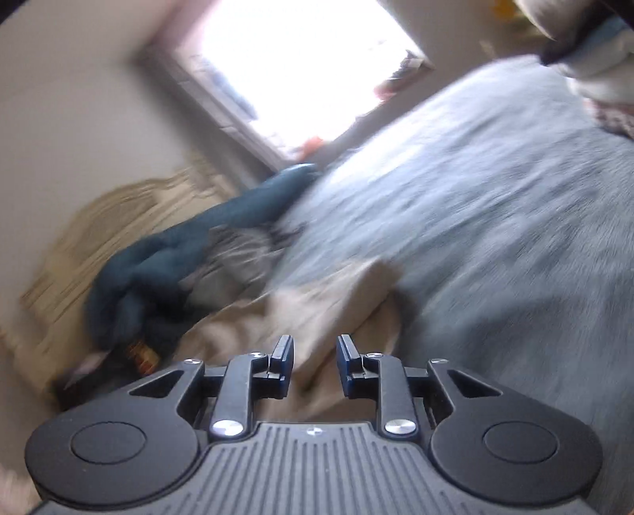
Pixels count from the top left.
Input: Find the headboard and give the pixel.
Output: 118,222
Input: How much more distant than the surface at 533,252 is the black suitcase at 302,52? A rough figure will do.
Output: This image doesn't seem to have a black suitcase in it.
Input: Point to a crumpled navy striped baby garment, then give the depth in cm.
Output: I can't see the crumpled navy striped baby garment here.
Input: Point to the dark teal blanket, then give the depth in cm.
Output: 190,246, 107 cm
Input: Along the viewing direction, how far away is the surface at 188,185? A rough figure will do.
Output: The depth is 179 cm.
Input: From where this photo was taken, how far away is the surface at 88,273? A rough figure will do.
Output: It's roughly 113 cm from the lens.
